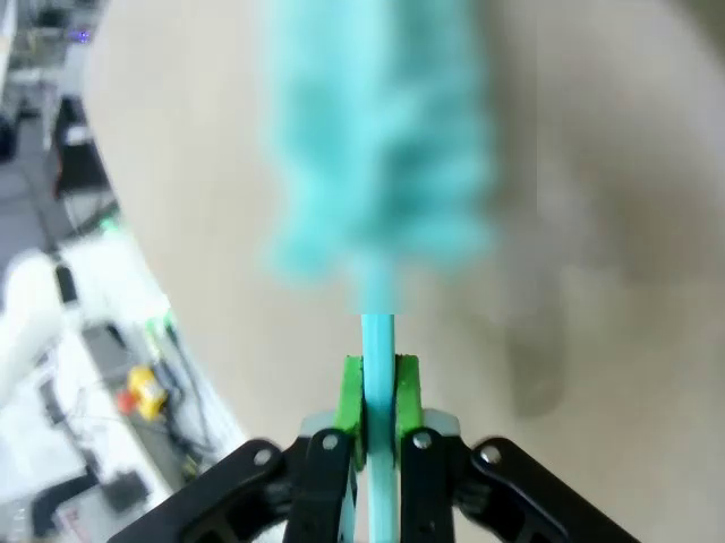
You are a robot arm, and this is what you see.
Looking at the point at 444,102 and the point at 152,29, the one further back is the point at 152,29.
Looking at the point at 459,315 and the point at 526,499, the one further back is the point at 459,315.
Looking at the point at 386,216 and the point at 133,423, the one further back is the point at 133,423.
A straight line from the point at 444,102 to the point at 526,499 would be 10.2 centimeters long.
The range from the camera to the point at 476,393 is 20.5 centimeters.
